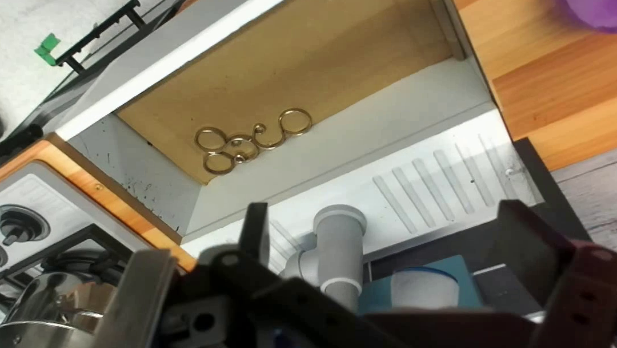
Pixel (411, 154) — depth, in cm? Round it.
around 35cm

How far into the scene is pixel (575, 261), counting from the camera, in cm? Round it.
around 12cm

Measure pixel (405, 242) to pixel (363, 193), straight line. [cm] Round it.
around 8cm

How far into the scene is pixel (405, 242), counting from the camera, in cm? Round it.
around 42cm

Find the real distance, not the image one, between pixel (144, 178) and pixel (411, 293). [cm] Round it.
around 31cm

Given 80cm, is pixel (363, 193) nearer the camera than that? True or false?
true

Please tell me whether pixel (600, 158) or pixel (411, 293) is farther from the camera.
pixel (600, 158)

